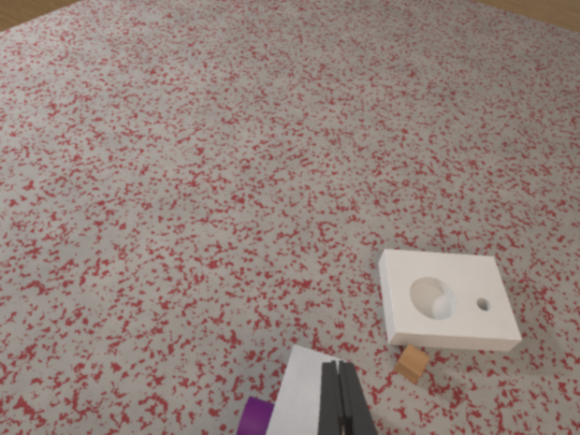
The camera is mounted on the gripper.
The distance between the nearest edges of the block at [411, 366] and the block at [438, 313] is 0.6 centimetres.
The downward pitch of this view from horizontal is 51 deg.
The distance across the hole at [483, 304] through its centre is 1.3 centimetres.
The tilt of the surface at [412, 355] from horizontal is 0 deg.
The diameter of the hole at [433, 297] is 4.4 centimetres.
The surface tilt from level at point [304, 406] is 0 deg.
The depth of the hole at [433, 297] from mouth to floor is 1.4 centimetres.
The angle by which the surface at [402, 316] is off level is 0 deg.
